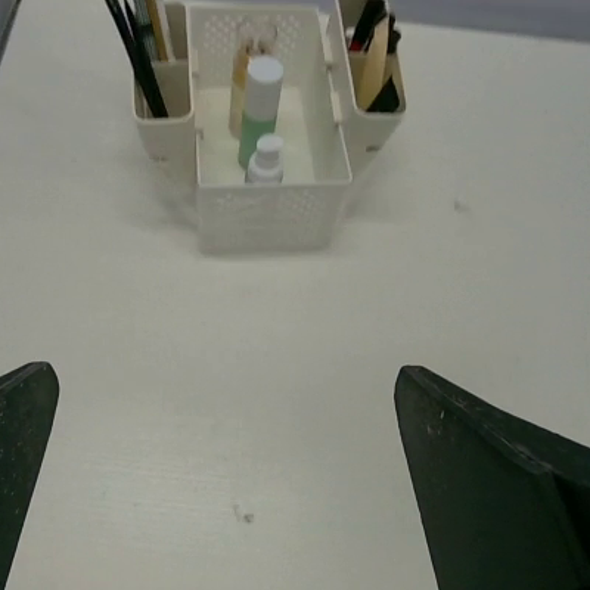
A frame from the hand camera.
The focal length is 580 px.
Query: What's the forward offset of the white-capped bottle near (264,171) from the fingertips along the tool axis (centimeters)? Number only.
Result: 28.4
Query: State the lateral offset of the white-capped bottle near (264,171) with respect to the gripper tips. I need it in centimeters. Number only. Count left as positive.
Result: -1.7
